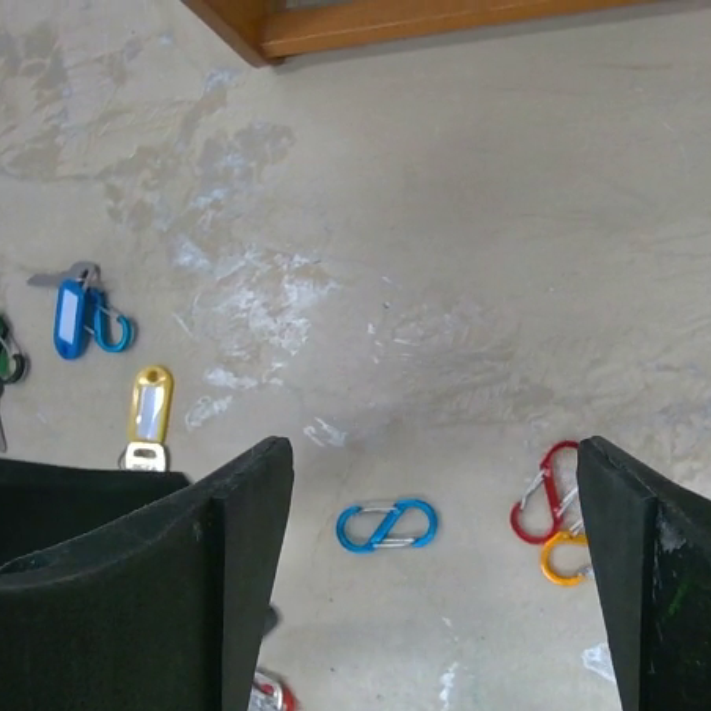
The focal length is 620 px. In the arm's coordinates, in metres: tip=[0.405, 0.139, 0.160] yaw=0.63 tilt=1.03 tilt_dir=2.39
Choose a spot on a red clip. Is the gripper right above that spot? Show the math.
Red clip: pixel (545, 478)
Going straight down, the gripper lands at: (531, 449)
Error right in the picture ≈ 0.006 m
Error up in the picture ≈ -0.013 m
Picture right, in the arm's axes = (cos(yaw), sin(yaw)) = (cos(0.63), sin(0.63)) = (0.808, 0.589)
Picture up, in the arm's axes = (-sin(yaw), cos(yaw)) = (-0.589, 0.808)
Move = error right · picture right + error up · picture up = 0.006 · (0.808, 0.589) + (-0.013) · (-0.589, 0.808) = (0.013, -0.007) m
Goal = tip + move = (0.405, 0.139) + (0.013, -0.007) = (0.418, 0.132) m
Distance to move = √(0.013² + (-0.007)²) = 0.015 m
Lined up (within 0.02 m)? 0.015 < 0.02, so yes
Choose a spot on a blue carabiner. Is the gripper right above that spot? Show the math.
Blue carabiner: pixel (381, 538)
Going straight down, the gripper lands at: (531, 449)
Error right in the picture ≈ -0.075 m
Error up in the picture ≈ -0.043 m
Picture right, in the arm's axes = (cos(yaw), sin(yaw)) = (cos(0.63), sin(0.63)) = (0.808, 0.589)
Picture up, in the arm's axes = (-sin(yaw), cos(yaw)) = (-0.589, 0.808)
Move = error right · picture right + error up · picture up = -0.075 · (0.808, 0.589) + (-0.043) · (-0.589, 0.808) = (-0.035, -0.079) m
Goal = tip + move = (0.405, 0.139) + (-0.035, -0.079) = (0.370, 0.060) m
Distance to move = √((-0.035)² + (-0.079)²) = 0.086 m
Lined up (within 0.02 m)? 0.086 ≥ 0.02, so no
